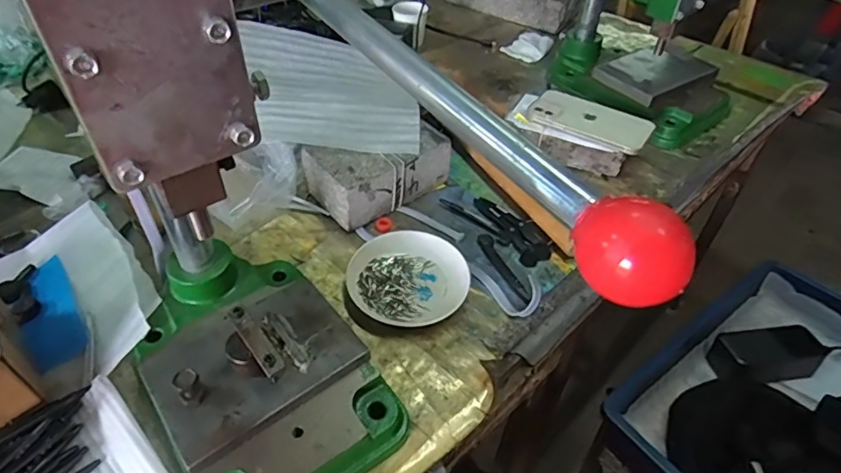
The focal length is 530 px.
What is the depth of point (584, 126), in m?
0.671
